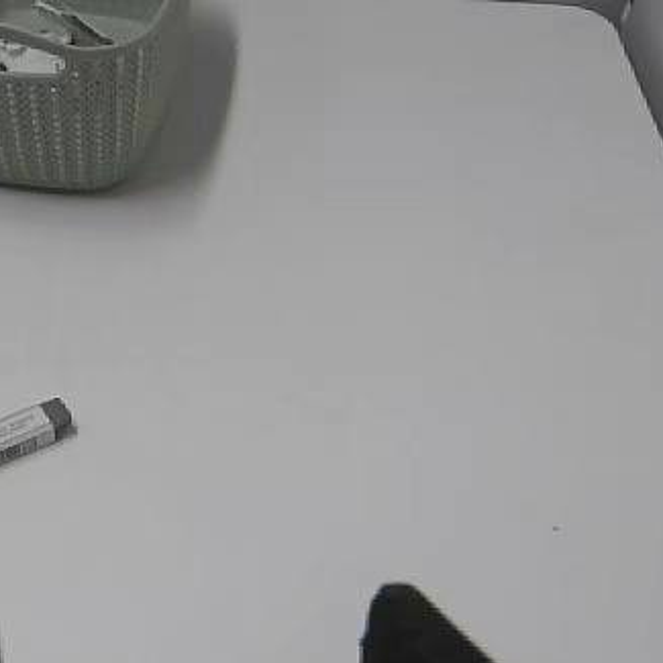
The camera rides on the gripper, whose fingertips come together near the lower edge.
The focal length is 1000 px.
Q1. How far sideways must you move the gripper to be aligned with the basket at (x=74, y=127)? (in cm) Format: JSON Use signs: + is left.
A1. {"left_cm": 4.8}

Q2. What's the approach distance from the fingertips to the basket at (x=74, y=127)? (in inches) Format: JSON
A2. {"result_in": 16.2}

